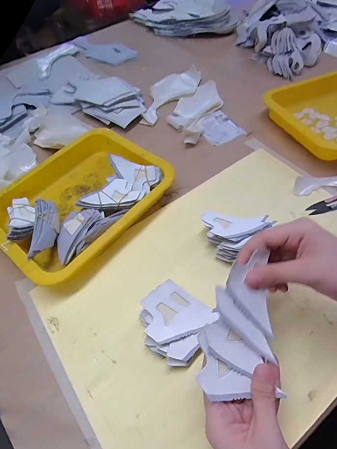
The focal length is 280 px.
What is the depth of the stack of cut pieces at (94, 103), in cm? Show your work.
Endpoints: (66, 84), (143, 113)
Physical size: about 17.4 cm
Size in pixels = sqrt((143 - 66)^2 + (113 - 84)^2) = 82 px
Distance = focal length * physical size / size in pixels = 280 * 17.4 / 82 = 59.4 cm
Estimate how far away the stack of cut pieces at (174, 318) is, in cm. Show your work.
Endpoints: (140, 303), (199, 345)
Physical size: about 8.4 cm
Size in pixels = sqrt((199 - 140)^2 + (345 - 303)^2) = 72 px
Distance = focal length * physical size / size in pixels = 280 * 8.4 / 72 = 32.7 cm
